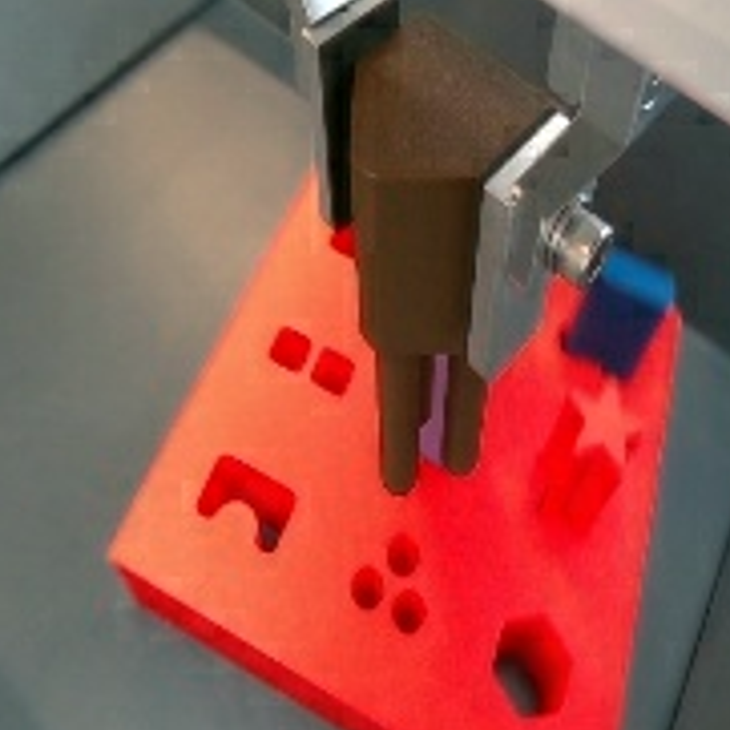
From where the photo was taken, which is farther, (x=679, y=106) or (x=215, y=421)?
(x=679, y=106)

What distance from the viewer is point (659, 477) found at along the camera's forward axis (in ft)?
1.214

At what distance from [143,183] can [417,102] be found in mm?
366

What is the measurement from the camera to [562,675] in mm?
280

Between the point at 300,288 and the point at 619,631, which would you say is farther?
the point at 300,288

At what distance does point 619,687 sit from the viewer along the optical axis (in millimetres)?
271

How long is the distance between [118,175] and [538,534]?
13.35 inches

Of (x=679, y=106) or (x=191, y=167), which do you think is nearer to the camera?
(x=679, y=106)

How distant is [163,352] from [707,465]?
33.9cm

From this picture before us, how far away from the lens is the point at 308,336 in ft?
1.120

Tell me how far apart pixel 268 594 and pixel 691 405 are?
0.282 meters

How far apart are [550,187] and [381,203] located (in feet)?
0.101

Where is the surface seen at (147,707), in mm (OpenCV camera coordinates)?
(-105, 125, 306)

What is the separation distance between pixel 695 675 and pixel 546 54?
0.298 meters

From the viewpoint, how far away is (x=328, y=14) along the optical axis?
13.5cm

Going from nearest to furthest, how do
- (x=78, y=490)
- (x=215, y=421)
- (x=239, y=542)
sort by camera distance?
1. (x=239, y=542)
2. (x=215, y=421)
3. (x=78, y=490)

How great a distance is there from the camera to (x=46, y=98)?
462 mm

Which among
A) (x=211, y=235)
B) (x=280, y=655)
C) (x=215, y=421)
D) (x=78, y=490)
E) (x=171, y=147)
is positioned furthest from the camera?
(x=171, y=147)

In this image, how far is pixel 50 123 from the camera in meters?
0.465

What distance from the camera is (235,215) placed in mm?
442

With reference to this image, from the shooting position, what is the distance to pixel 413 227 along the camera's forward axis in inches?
4.75

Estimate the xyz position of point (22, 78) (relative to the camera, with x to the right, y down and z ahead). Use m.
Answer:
(-0.240, -0.151, 0.453)

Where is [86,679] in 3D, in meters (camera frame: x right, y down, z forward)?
(-0.136, 0.116, 0.310)
